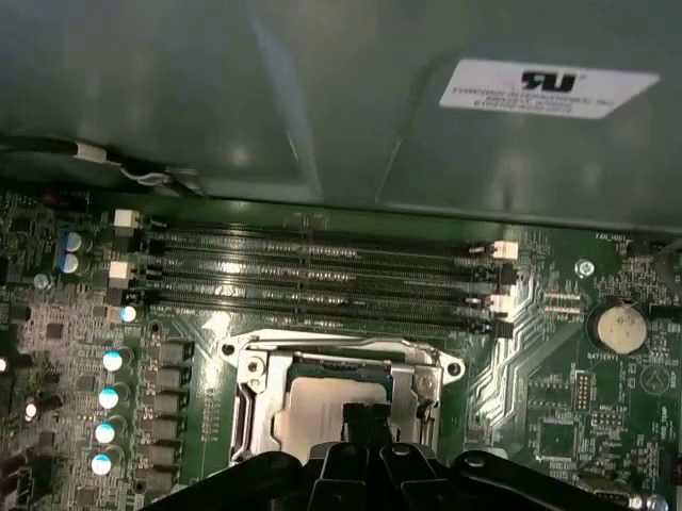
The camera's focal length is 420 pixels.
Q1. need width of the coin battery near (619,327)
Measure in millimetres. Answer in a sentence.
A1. The width of the coin battery near (619,327) is 20 mm.

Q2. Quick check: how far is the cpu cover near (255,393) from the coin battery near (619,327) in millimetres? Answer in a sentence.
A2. The 3D distance between the cpu cover near (255,393) and the coin battery near (619,327) comes to 151 mm.

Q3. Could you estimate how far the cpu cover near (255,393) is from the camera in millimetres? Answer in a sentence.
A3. The photo places the cpu cover near (255,393) at a depth of 172 mm.

